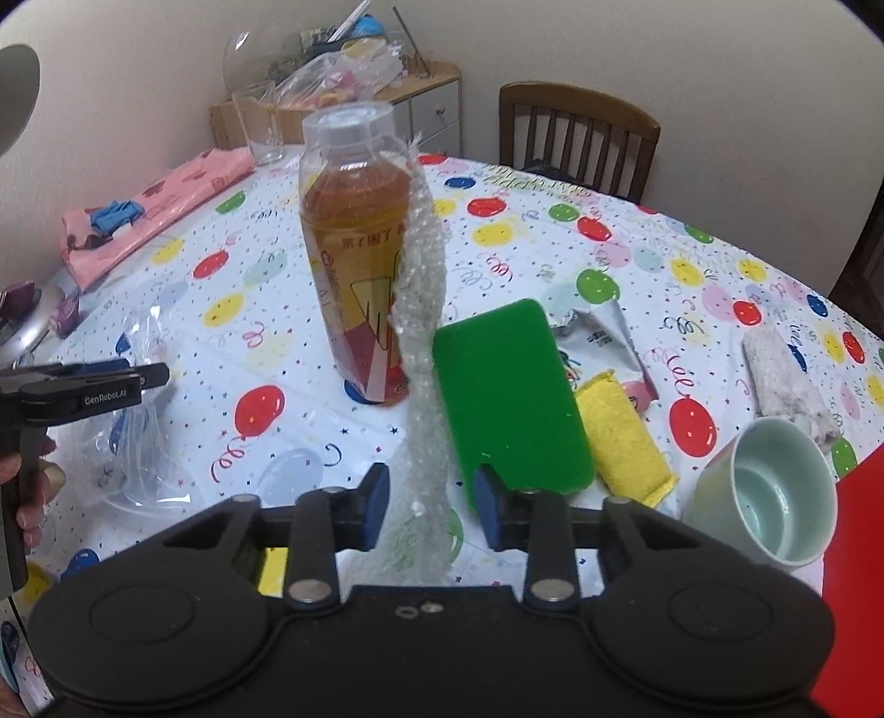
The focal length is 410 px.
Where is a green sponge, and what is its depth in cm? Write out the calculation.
Pixel: (511, 407)
Edges: (450, 424), (570, 389)
Span in the image = √((570 - 450)² + (424 - 389)²) = 125 px
True span ≈ 6.7 cm
Distance from the camera = focal length · true span / span in the image = 410 · 6.7 / 125 = 22.0 cm
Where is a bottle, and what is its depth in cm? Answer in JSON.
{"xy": [354, 163], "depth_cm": 16.8}
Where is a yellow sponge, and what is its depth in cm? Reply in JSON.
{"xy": [633, 469], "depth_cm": 21.8}
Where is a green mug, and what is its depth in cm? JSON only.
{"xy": [766, 497], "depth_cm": 19.1}
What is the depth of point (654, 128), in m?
0.74
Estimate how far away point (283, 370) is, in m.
0.30
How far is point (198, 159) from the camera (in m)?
0.60
